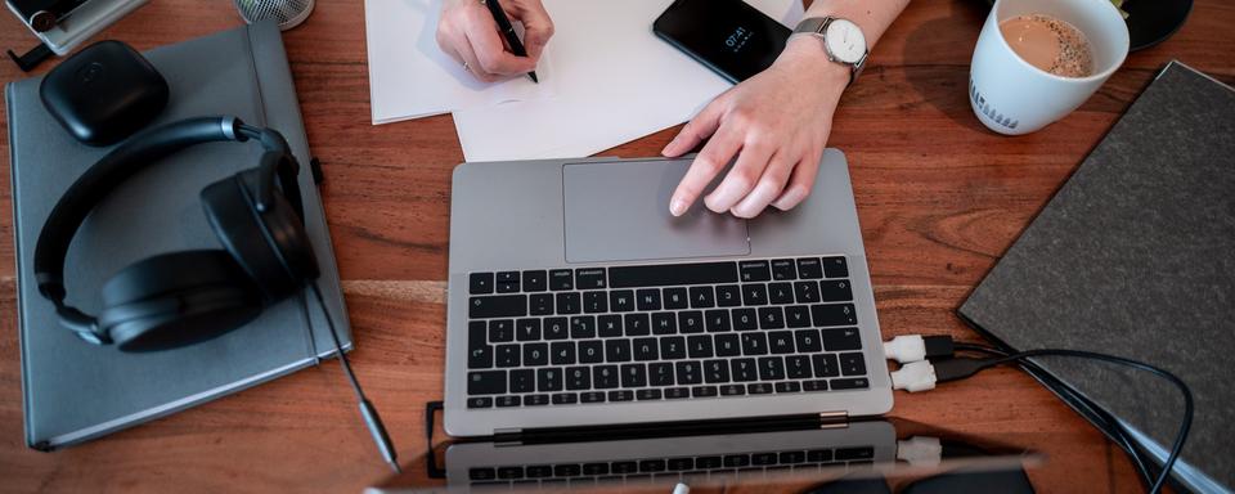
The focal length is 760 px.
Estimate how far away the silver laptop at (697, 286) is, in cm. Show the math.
Edge pixels: (447, 303), (871, 281)
Actual size across the line of sight ≈ 35.3 cm
Size in pixels = √((871 − 447)² + (303 − 281)²) = 425 px
Depth = focal length × actual size / size in pixels = 760 × 35.3 / 425 = 63.1 cm
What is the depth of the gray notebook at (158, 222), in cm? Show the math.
Edge pixels: (27, 77), (113, 433)
Actual size across the line of sight ≈ 30.4 cm
Size in pixels = √((113 − 27)² + (433 − 77)²) = 366 px
Depth = focal length × actual size / size in pixels = 760 × 30.4 / 366 = 63.1 cm
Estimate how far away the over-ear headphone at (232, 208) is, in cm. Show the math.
Edge pixels: (32, 265), (318, 265)
Actual size across the line of sight ≈ 20.1 cm
Size in pixels = 318 − 32 = 286 px
Depth = focal length × actual size / size in pixels = 760 × 20.1 / 286 = 53.4 cm
